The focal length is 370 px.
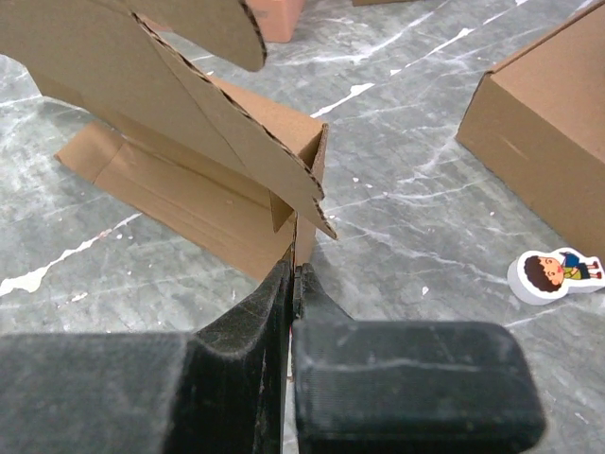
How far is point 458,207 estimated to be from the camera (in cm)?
26.0

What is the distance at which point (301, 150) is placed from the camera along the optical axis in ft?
0.577

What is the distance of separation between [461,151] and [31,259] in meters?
0.325

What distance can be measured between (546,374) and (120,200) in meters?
0.305

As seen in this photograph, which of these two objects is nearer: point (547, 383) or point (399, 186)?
point (547, 383)

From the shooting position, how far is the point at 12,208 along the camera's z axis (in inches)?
11.19

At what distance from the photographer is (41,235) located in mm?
271

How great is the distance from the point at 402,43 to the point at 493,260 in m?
0.215

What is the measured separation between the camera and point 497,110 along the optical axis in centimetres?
23.9

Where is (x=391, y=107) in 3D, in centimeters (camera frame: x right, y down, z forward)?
(6.8, -9.6, 30.5)

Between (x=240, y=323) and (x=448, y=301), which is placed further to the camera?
(x=448, y=301)

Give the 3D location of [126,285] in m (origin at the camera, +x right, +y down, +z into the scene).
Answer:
(-0.124, 0.041, 0.250)

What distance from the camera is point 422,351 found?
0.041 meters

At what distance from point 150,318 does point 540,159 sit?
0.266 meters

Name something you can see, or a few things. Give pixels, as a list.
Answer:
- box (208, 161)

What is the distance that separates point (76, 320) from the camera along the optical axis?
241 mm

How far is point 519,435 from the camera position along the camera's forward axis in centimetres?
3.8

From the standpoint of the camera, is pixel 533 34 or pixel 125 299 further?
pixel 533 34
